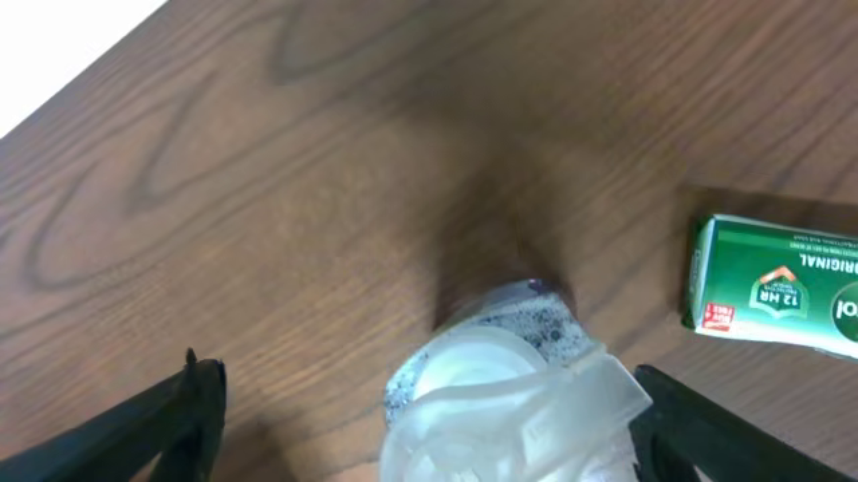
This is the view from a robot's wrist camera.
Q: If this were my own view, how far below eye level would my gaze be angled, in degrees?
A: 78
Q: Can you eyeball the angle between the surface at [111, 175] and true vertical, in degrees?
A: 90
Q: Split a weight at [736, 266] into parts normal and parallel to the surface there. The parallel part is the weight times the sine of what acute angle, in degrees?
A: 9
